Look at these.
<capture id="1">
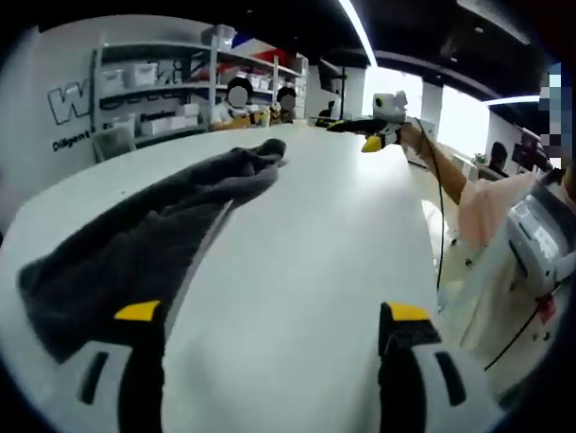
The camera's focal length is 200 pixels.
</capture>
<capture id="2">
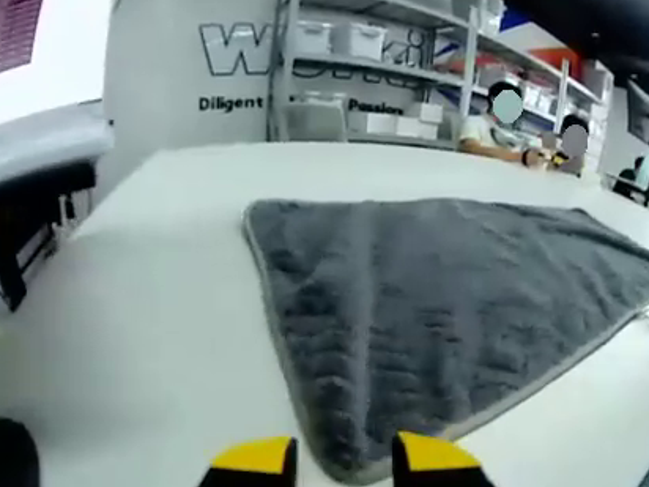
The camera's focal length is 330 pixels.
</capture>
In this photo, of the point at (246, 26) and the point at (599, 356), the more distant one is the point at (246, 26).
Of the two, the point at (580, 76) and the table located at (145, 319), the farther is the point at (580, 76).
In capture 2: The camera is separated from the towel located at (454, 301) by 22.9 cm.
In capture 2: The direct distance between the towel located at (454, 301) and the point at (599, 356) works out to 13.0 cm.
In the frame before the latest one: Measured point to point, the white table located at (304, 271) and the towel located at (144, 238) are 20.7 cm apart.
